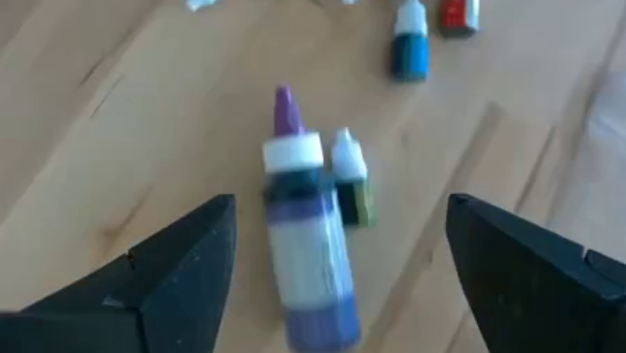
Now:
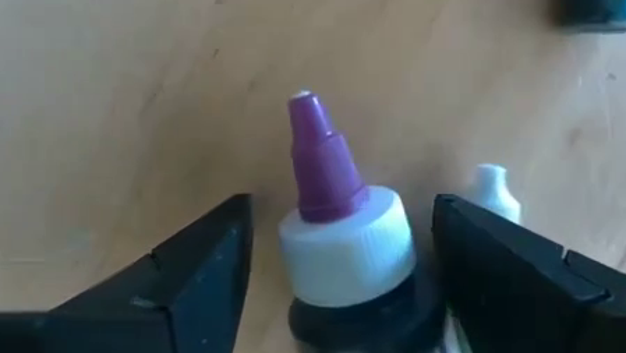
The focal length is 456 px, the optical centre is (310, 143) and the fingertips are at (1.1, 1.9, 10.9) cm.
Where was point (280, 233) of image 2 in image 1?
[263, 147]
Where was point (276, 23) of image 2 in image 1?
[257, 65]
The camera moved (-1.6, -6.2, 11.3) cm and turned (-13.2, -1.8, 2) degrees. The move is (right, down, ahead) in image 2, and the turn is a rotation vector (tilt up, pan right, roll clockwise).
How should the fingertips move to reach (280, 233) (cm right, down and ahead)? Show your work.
Match in image 1: (263, 147)
Lens distortion: small
Corrected for the turn = (263, 147) rotated by (13.2, 1.8, -2) degrees = (275, 42)
Disparity in y = 42 − 233 = -191 px
Pixels from centre = 42 − 143 = -101 px
Depth = (focal length × move down − pixels from centre × move ahead) / disparity = (456 × (-6.2) − (-101) × 11.3) / (-191) = (-2827.2 − (-1141.3)) / (-191) = -1685.9 / (-191) = 8.8 cm
Right of the camera = (x − centre x) × depth / focal length = (280 − 310) × 8.8 / 456 = -0.6 cm
Down from the camera = (y − centre y) × depth / focal length = (233 − 143) × 8.8 / 456 = 1.7 cm
From the fingertips = (right, down, depth) − fingertips = (-0.6, 1.7, 8.8) − (1.1, 1.9, 10.9) = (-1.7, -0.2, -2.1) cm
Between the fingers? yes
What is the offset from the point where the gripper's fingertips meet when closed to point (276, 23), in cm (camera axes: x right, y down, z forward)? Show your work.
Match in image 1: (257, 65)
Lens distortion: small
Corrected for the turn = (257, 65) rotated by (13.2, 1.8, -2) degrees = (264, -47)
Disparity in y = -47 − 23 = -70 px
Pixels from centre = -47 − 143 = -190 px
Depth = (focal length × move down − pixels from centre × move ahead) / disparity = (456 × (-6.2) − (-190) × 11.3) / (-70) = (-2827.2 − (-2147)) / (-70) = -680.2 / (-70) = 9.7 cm
Right of the camera = (x − centre x) × depth / focal length = (276 − 310) × 9.7 / 456 = -0.7 cm
Down from the camera = (y − centre y) × depth / focal length = (23 − 143) × 9.7 / 456 = -2.6 cm
From the fingertips = (right, down, depth) − fingertips = (-0.7, -2.6, 9.7) − (1.1, 1.9, 10.9) = (-1.8, -4.5, -1.2) cm
Between the fingers? no
